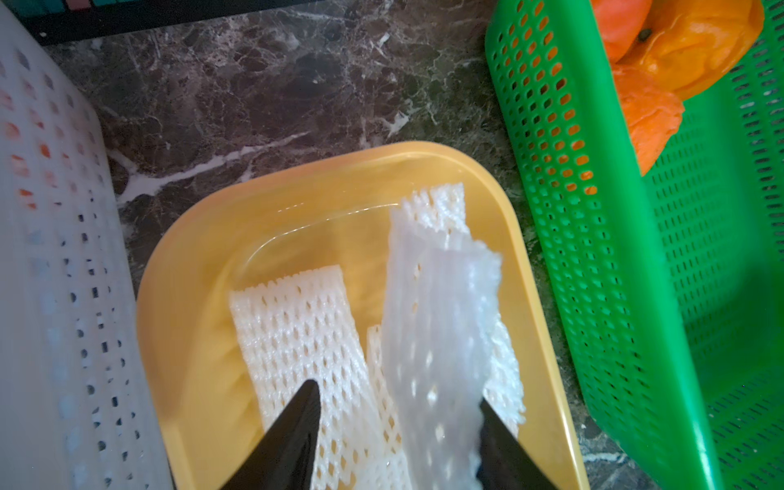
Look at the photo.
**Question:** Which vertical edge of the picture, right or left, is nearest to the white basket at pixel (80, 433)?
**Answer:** left

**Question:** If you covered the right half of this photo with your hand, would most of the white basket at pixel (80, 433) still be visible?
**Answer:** yes

